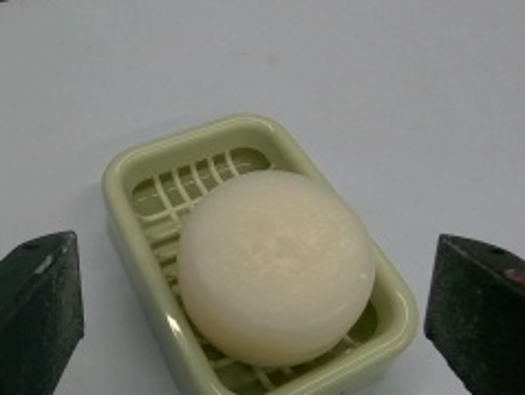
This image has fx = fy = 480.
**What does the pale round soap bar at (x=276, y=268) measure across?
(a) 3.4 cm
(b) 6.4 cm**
b

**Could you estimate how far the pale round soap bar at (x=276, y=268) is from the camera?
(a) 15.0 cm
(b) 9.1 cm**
a

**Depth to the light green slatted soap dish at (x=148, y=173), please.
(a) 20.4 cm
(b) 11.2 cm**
a

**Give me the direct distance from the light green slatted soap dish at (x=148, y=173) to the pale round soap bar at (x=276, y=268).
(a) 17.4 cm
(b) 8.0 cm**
b

